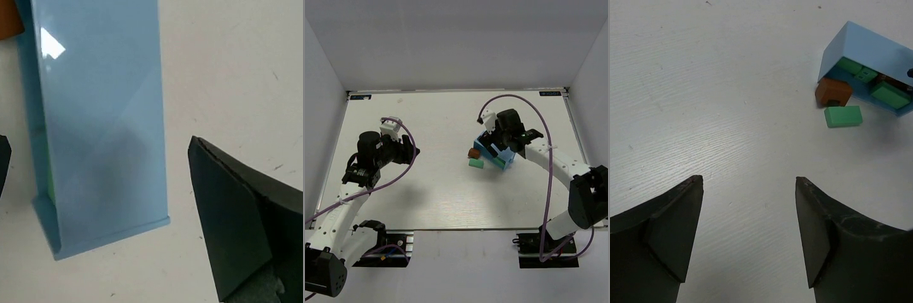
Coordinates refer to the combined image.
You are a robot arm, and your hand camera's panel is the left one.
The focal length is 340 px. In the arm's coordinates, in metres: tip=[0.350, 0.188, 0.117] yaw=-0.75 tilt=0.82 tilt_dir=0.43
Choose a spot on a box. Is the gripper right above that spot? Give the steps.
Box: at (96, 68)
Where the gripper would land: (78, 129)
Error right in the image: about 0.010 m
Error up in the image: about 0.032 m
Image right, in the arm's axes = (cos(yaw), sin(yaw)) = (cos(-0.75), sin(-0.75)) = (0.732, -0.682)
Image up, in the arm's axes = (-sin(yaw), cos(yaw)) = (0.682, 0.732)
Move = error right * image right + error up * image up = 0.010 * (0.732, -0.682) + 0.032 * (0.682, 0.732) = (0.029, 0.017) m
Goal = tip + move = (0.350, 0.188) + (0.029, 0.017) = (0.379, 0.205) m
Length of the move = sqrt(0.029^2 + 0.017^2) = 0.034 m
Lined up (within 0.02 m)? 0.034 >= 0.02, so no
